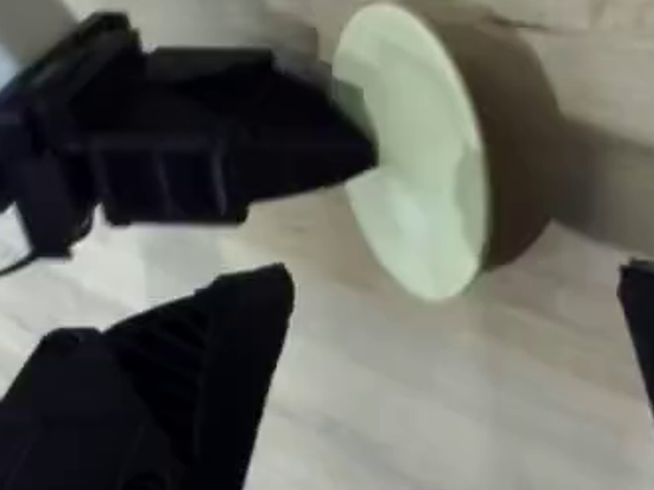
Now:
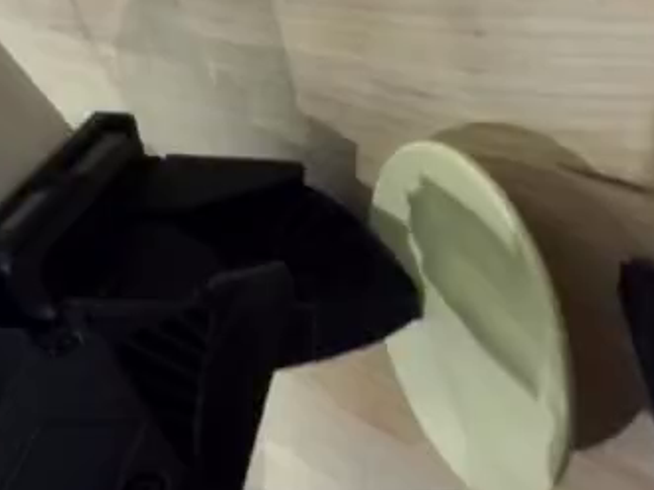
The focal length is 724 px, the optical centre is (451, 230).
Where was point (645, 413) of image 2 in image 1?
[555, 223]
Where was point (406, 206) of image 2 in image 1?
[361, 62]
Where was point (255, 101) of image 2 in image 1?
[230, 4]
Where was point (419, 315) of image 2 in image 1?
[375, 165]
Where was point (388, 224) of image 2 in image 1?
[346, 90]
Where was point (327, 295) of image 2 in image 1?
[297, 140]
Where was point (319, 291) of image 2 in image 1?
[291, 137]
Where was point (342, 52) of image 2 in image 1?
out of view
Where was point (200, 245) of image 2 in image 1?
[192, 101]
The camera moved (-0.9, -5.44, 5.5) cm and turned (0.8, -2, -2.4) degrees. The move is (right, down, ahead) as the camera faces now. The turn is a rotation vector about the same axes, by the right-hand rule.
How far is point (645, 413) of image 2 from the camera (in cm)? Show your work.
Same point in image 1: (555, 223)
Lens distortion: small
Without the rotation = (555, 223) rotated by (-0.8, 2, 2.4) degrees = (581, 238)
Disparity in y = 238 - 413 = -175 px
Pixels from centre = 238 - 230 = 8 px
Depth = (focal length × move down - pixels from centre × move ahead) / disparity = (724 × (-5.44) - 8 × 5.5) / (-175) = (-3938.56 - 44) / (-175) = -3982.56 / (-175) = 22.8 cm
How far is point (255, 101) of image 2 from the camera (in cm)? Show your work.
Same point in image 1: (230, 4)
Lens distortion: small
Without the rotation = (230, 4) rotated by (-0.8, 2, 2.4) degrees = (267, 9)
Disparity in y = 9 - 101 = -92 px
Pixels from centre = 9 - 230 = -221 px
Depth = (focal length × move down - pixels from centre × move ahead) / disparity = (724 × (-5.44) - (-221) × 5.5) / (-92) = (-3938.56 - (-1215.5)) / (-92) = -2723.06 / (-92) = 29.6 cm
